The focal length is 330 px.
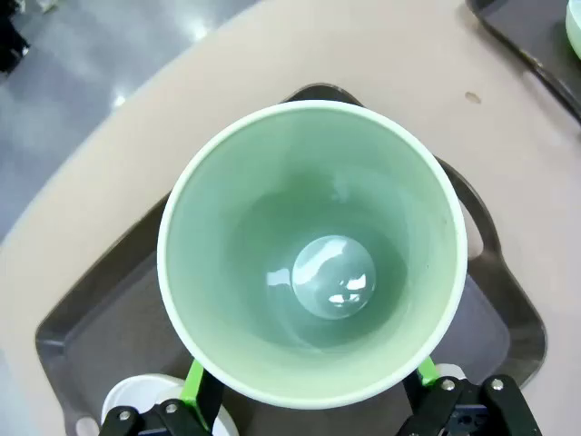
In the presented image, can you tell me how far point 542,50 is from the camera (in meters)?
0.268

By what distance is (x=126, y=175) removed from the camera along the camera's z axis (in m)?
0.277

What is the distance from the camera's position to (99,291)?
254mm

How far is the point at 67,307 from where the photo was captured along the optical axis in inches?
9.91

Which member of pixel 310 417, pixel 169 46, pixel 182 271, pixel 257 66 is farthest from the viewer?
pixel 169 46

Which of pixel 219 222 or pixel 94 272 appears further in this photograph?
pixel 94 272

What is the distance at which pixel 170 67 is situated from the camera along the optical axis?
30.0 centimetres

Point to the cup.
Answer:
[313, 255]

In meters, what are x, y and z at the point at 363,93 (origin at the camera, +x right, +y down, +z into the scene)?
(0.071, -0.119, 0.277)

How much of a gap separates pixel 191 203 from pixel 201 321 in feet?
0.123

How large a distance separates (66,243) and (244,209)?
24.2 centimetres

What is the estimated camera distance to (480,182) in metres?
0.254

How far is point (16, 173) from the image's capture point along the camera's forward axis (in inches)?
51.87

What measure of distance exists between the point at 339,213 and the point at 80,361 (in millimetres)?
266

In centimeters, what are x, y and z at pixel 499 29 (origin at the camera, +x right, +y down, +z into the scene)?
(25.2, -22.9, 27.9)

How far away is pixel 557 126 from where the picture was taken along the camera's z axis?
0.257m

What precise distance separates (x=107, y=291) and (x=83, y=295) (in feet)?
0.091

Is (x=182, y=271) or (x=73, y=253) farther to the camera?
(x=73, y=253)
